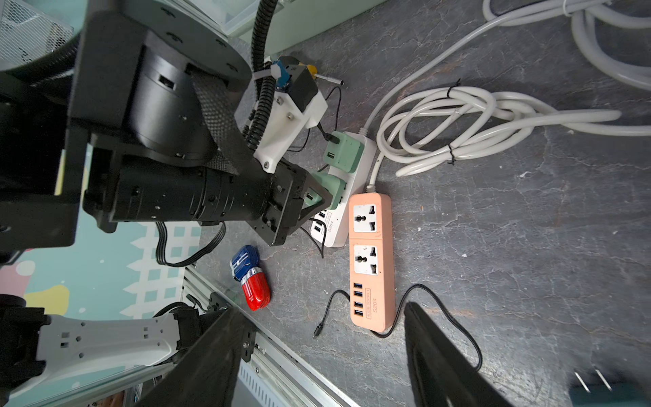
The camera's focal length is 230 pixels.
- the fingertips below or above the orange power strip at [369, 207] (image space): Below
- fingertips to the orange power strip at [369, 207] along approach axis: 19.9 cm
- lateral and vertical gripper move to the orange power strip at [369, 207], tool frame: Right: 6.3 cm / down: 5.5 cm
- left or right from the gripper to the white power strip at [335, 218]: Right
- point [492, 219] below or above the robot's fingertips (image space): Above
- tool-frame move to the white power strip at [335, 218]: Right: 2.0 cm / down: 8.5 cm / forward: 22.0 cm
